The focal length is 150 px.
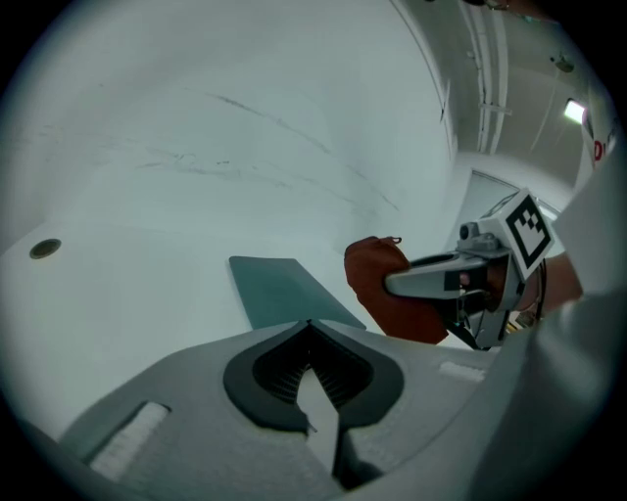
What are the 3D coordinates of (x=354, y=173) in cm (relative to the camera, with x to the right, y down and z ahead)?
(14.9, -27.2, 49.0)

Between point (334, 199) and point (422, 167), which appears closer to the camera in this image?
point (334, 199)

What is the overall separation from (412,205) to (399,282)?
3.724 feet

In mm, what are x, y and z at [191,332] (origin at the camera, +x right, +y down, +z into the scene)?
(-128, 89, 118)

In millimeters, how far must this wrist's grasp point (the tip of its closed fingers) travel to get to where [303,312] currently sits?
104

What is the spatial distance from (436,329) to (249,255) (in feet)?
1.09

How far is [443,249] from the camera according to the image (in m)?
1.83

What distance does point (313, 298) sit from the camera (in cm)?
24.2

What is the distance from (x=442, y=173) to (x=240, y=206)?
2.01 metres

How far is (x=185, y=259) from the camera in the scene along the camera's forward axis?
0.21 m

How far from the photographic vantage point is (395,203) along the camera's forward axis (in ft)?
2.54

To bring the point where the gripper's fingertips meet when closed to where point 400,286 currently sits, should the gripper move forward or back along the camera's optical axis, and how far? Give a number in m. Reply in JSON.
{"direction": "forward", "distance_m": 0.024}

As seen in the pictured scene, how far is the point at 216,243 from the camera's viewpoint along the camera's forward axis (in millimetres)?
291

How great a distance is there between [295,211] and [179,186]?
0.967ft

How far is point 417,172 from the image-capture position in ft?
2.67

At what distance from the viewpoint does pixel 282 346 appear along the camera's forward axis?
0.238 feet

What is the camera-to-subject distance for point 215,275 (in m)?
0.21

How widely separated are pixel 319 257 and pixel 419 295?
1.139ft

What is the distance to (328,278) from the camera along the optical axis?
0.35 metres

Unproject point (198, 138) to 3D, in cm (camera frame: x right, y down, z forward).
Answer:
(-22.6, -21.9, 20.7)

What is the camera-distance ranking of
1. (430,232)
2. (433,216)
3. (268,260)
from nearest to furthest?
(268,260)
(433,216)
(430,232)

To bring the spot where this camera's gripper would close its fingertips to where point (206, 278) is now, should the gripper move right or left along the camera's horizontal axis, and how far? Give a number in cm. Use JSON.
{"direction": "left", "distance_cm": 17.1}

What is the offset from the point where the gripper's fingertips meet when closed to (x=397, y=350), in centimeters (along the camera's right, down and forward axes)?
(3.3, -0.4, -5.3)

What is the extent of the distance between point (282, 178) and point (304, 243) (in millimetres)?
222

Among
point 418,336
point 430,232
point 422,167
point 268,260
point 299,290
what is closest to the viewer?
point 418,336

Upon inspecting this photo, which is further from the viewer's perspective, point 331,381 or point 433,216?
point 433,216
